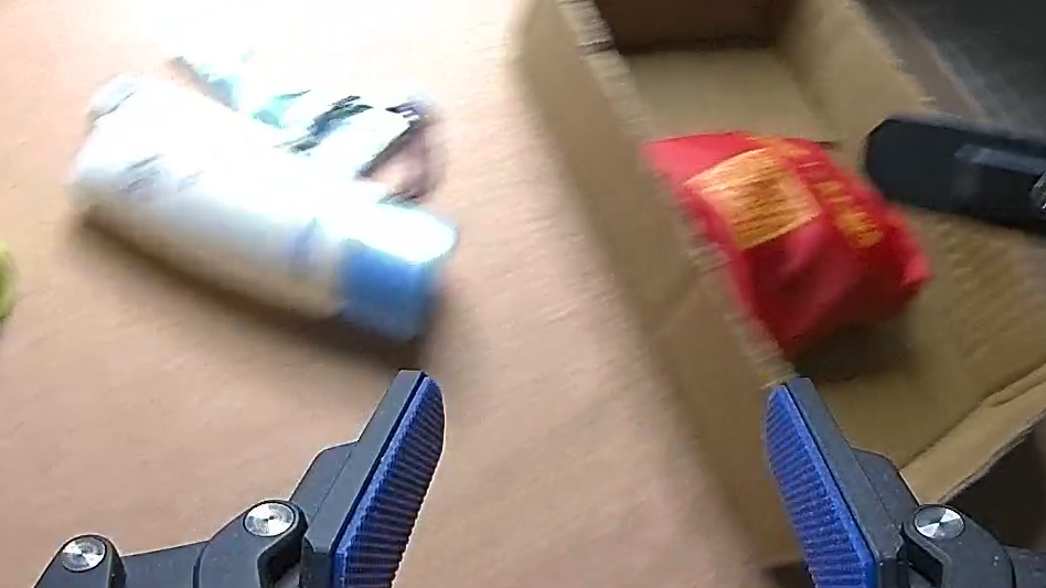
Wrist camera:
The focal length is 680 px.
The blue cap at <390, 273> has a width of 0.03 meters.
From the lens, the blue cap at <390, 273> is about 0.21 meters away.
